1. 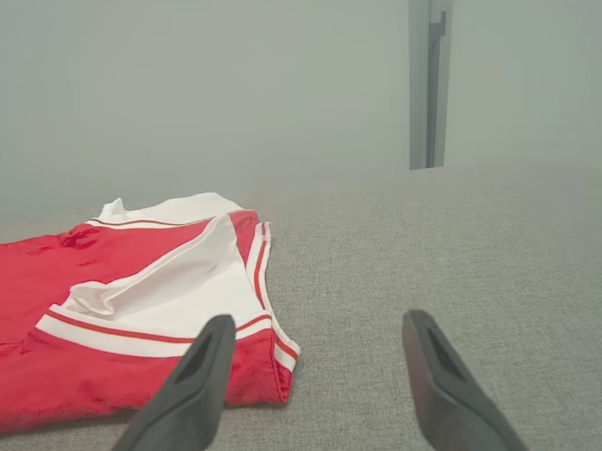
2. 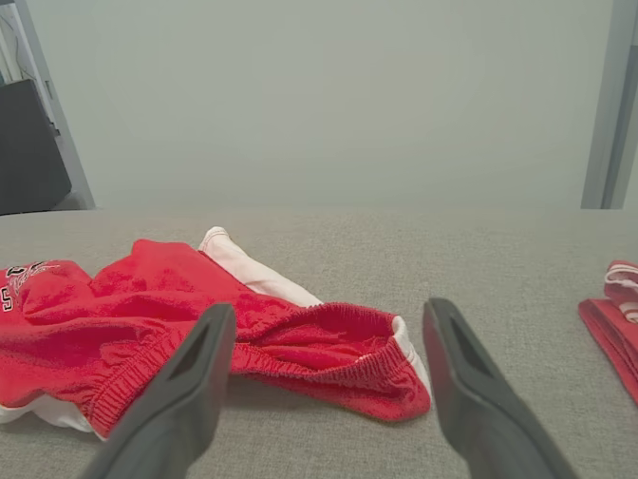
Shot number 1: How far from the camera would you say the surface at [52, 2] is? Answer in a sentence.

The surface at [52, 2] sits 713 mm from the camera.

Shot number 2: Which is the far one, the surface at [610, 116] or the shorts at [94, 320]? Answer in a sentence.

Of the surface at [610, 116] and the shorts at [94, 320], the camera is farther from the surface at [610, 116].

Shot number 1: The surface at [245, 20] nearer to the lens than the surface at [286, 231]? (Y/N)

N

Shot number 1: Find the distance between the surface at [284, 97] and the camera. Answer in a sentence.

The surface at [284, 97] sits 763 mm from the camera.

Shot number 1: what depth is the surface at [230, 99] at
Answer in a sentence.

The estimated depth of the surface at [230, 99] from the camera is 768 mm.

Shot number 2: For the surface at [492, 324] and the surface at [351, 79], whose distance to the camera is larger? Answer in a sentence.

Between the surface at [492, 324] and the surface at [351, 79], the greater distance from the camera belongs to the surface at [351, 79].

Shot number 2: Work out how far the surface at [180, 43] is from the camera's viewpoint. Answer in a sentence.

The surface at [180, 43] sits 826 mm from the camera.

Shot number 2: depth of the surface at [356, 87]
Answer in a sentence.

The surface at [356, 87] is at a depth of 782 mm.

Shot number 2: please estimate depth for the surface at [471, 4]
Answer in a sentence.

The surface at [471, 4] appears at a camera distance of 691 mm.

